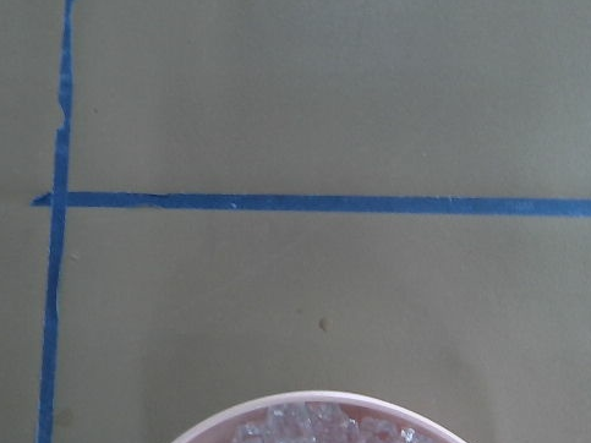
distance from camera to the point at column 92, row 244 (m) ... 0.352
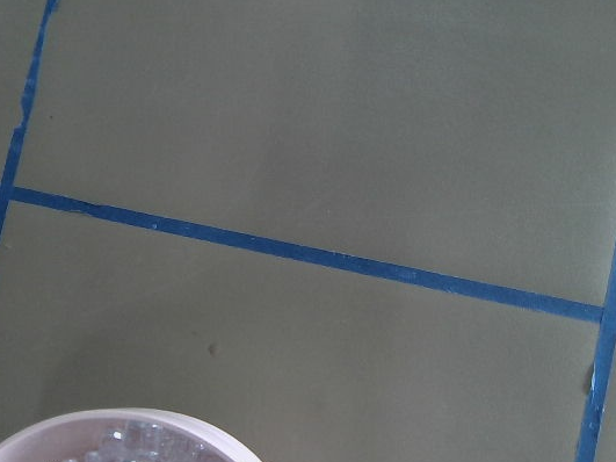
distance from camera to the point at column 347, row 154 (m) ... 0.348
